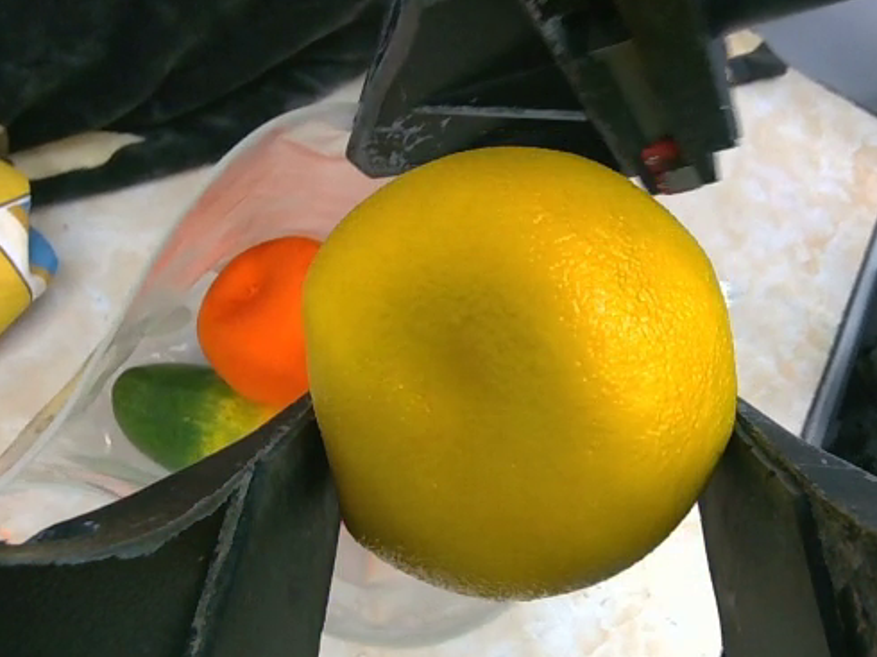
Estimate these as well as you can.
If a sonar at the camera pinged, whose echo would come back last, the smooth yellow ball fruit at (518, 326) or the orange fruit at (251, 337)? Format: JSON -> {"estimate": "the orange fruit"}
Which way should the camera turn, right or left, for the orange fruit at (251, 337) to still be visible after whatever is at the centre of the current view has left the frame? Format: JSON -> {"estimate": "left"}
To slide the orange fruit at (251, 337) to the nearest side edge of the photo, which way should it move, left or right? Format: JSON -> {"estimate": "left"}
